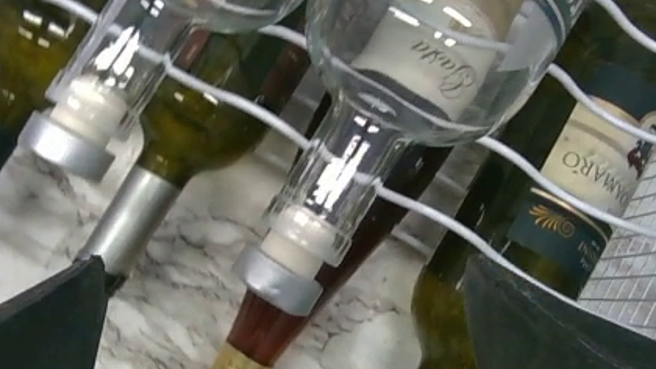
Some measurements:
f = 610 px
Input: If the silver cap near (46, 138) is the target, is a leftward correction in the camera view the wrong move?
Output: No.
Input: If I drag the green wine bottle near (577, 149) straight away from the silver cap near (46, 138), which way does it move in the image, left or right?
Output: Right.
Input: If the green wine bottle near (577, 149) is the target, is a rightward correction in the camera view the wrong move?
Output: No.
